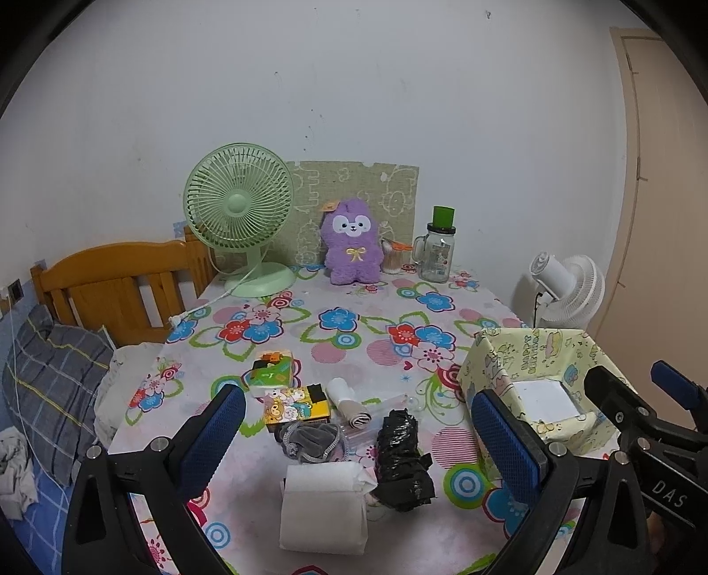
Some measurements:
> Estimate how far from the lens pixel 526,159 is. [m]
0.652m.
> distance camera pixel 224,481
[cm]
21.2cm.
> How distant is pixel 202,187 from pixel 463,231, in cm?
69.8cm.
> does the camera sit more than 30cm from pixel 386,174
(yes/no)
Yes.
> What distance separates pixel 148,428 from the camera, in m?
0.244m.
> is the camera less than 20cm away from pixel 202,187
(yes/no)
No.
